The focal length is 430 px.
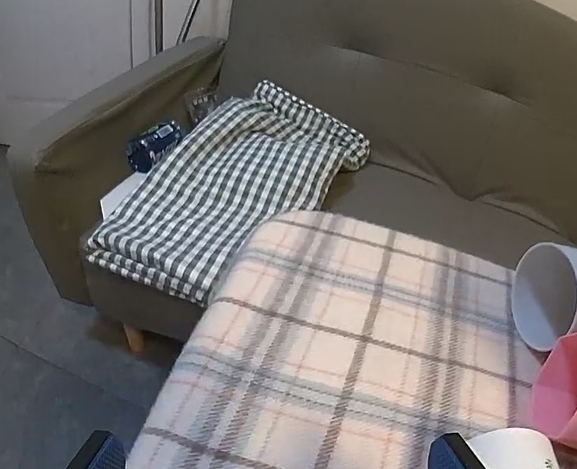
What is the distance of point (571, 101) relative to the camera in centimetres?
68.7

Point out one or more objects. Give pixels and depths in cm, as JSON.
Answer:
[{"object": "grey sofa", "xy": [466, 94], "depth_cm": 76.6}, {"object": "leaf-print cup", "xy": [524, 462], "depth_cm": 12.8}, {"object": "folded checked cloth", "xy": [220, 179], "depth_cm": 66.2}, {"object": "plaid-covered table", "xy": [291, 371], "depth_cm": 21.1}]

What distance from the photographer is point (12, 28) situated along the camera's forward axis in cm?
114.9

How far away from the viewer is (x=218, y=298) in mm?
249

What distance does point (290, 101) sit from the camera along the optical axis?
0.85 meters

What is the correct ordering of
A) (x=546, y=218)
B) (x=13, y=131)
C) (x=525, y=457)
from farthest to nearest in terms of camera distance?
(x=13, y=131)
(x=546, y=218)
(x=525, y=457)

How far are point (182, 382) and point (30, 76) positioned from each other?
1.50 metres

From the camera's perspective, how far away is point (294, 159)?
69.2 cm

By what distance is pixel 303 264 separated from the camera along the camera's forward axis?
0.28m

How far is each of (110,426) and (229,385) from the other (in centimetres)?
59.5

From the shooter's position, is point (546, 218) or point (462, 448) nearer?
point (462, 448)

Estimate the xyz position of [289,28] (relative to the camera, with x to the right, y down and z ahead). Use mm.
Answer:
(4, -437, 827)

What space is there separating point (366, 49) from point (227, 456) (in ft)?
2.65

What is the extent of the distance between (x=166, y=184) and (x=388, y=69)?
48.6cm

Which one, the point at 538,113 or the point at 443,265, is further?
the point at 538,113

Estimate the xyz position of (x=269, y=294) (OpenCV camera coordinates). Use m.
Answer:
(-0.011, 0.036, 0.255)

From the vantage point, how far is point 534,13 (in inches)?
25.60

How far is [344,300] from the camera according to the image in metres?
0.26
